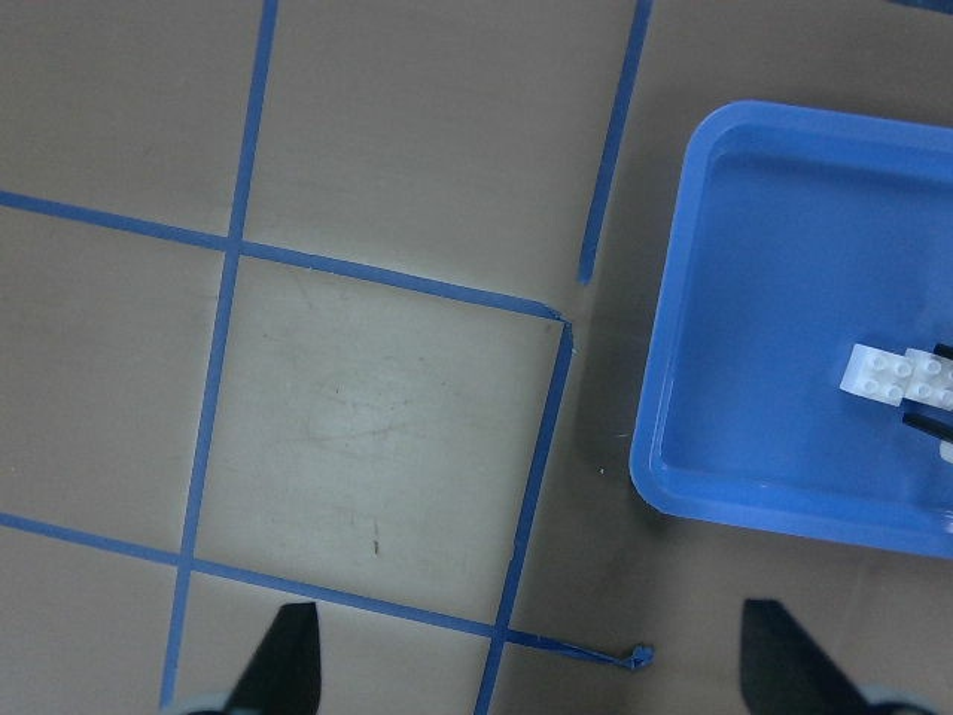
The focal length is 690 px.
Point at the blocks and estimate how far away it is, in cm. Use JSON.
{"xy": [903, 379], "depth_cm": 44.5}
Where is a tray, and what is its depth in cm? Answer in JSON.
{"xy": [670, 475], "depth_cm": 47.4}
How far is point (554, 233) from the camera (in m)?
0.466
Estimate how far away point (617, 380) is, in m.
0.477
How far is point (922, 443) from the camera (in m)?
0.468
